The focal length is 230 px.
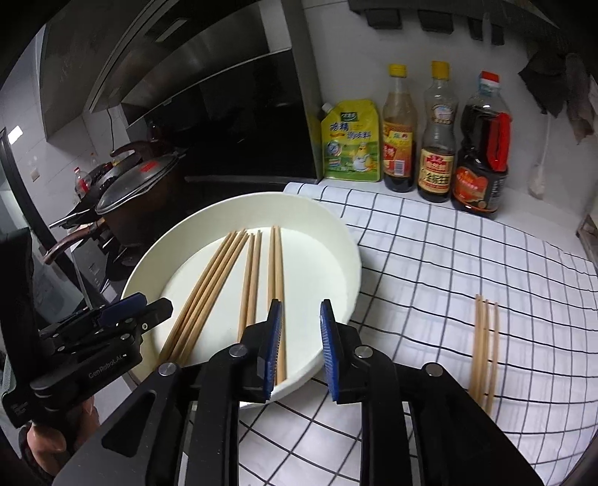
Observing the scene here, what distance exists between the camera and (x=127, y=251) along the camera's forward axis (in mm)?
348

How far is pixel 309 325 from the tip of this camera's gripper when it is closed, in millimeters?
104

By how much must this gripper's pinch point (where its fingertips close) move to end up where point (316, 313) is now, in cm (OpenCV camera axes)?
(1.5, 2.5, 10.6)

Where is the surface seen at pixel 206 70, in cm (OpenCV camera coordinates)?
(-22.3, -43.9, 38.0)

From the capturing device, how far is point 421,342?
209 mm

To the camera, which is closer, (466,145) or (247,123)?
(466,145)

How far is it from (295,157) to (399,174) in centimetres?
22.1

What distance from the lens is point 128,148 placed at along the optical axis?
0.305 m

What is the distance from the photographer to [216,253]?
12.79 inches

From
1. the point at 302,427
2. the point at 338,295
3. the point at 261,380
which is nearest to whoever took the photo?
the point at 261,380

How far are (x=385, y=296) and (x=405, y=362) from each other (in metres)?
0.085

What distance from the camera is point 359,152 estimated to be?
42.8cm

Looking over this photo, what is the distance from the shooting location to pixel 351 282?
0.215 meters

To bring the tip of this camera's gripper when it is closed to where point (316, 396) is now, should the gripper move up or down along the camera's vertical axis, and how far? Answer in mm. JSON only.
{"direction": "down", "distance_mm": 100}

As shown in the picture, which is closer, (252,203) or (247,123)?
(252,203)

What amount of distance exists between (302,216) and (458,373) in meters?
0.273

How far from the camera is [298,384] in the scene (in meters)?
0.148

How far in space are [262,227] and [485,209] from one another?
14.95 inches

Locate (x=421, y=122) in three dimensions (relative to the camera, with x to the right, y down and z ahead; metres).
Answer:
(0.214, -0.233, 0.314)

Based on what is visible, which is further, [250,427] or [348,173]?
[348,173]

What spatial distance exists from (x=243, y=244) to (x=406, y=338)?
0.252 m

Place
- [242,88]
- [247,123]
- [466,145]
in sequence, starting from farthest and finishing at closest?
[247,123], [242,88], [466,145]

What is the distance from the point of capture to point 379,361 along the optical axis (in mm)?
70

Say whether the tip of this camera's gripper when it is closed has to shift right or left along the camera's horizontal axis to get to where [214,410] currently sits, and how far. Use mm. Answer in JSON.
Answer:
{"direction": "left", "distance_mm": 25}

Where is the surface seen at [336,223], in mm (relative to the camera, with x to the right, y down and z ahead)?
(40, -34, 248)

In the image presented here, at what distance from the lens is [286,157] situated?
475 mm

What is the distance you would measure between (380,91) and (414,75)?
8.3 centimetres
